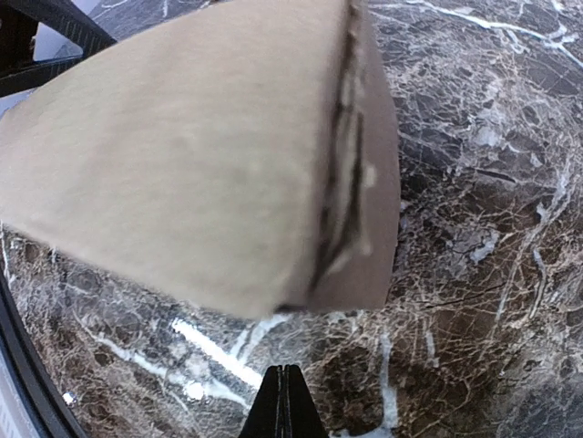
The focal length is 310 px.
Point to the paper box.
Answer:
(201, 155)

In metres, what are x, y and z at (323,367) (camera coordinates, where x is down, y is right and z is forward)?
(0.056, 0.016, 0.109)

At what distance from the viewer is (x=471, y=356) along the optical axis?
9.0 centimetres

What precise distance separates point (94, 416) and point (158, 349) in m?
0.075

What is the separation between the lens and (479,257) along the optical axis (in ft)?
0.330

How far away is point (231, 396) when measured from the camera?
11.7 cm

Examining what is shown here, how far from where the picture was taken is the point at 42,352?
173 mm

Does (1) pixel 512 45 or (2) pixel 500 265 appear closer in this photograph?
(2) pixel 500 265

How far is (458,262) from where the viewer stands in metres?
0.103

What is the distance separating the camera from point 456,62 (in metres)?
0.129

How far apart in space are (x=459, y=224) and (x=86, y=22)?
18.3cm

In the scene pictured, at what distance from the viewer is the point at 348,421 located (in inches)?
3.87

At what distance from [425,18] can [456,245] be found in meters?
0.136

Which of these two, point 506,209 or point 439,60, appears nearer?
point 506,209

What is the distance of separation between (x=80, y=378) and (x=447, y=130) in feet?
0.804

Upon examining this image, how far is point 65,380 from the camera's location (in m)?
0.156

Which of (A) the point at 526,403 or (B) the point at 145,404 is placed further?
(B) the point at 145,404

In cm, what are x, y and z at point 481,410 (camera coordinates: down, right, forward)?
(6.8, 7.1, 8.2)
